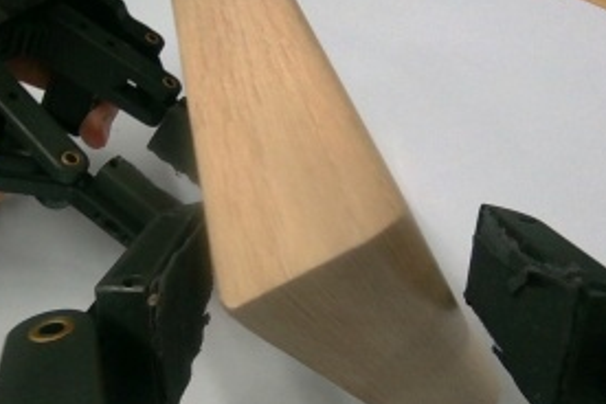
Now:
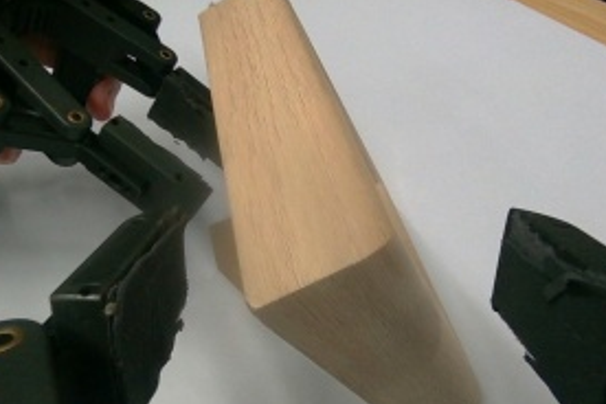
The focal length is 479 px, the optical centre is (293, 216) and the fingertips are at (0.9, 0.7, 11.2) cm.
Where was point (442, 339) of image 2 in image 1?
[459, 335]
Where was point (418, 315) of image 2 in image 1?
[434, 308]
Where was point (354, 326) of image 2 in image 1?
[360, 324]
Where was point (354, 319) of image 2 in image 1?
[357, 316]
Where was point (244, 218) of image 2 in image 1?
[218, 197]
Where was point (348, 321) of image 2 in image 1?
[349, 319]
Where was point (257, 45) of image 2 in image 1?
out of view
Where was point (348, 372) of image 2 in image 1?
[350, 377]
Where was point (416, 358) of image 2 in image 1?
[429, 358]
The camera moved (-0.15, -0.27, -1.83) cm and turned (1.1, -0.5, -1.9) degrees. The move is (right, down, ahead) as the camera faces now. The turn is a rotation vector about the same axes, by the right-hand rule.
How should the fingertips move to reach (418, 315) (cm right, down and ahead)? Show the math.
In image 1: (434, 308)
Lens distortion: small
Without the rotation = (434, 308) rotated by (-1.1, 0.5, 1.9) degrees = (436, 323)
Parallax in x = 436 - 418 = 18 px
Pixels from centre = 436 - 293 = 143 px
Depth = (focal length × move right - pixels from centre × move ahead) / parallax = (479 × (-0.15) - 143 × (-1.83)) / 18 = (-71.85 - (-261.69)) / 18 = 189.84 / 18 = 10.5 cm
Right of the camera = (x - centre x) × depth / focal length = (418 - 293) × 10.5 / 479 = 2.7 cm
Down from the camera = (y - centre y) × depth / focal length = (315 - 216) × 10.5 / 479 = 2.2 cm
From the fingertips = (right, down, depth) - fingertips = (2.7, 2.2, 10.5) - (0.9, 0.7, 11.2) = (1.8, 1.5, -0.7) cm
Between the fingers? maybe
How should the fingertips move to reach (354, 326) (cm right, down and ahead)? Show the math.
In image 1: (360, 324)
Lens distortion: small
Without the rotation = (360, 324) rotated by (-1.1, 0.5, 1.9) degrees = (361, 336)
Parallax in y = 336 - 326 = 10 px
Pixels from centre = 336 - 216 = 120 px
Depth = (focal length × move down - pixels from centre × move ahead) / parallax = (479 × (-0.27) - 120 × (-1.83)) / 10 = (-129.33 - (-219.6)) / 10 = 90.27 / 10 = 9.0 cm
Right of the camera = (x - centre x) × depth / focal length = (354 - 293) × 9.0 / 479 = 1.1 cm
Down from the camera = (y - centre y) × depth / focal length = (326 - 216) × 9.0 / 479 = 2.1 cm
From the fingertips = (right, down, depth) - fingertips = (1.1, 2.1, 9.0) - (0.9, 0.7, 11.2) = (0.2, 1.4, -2.2) cm
Between the fingers? yes
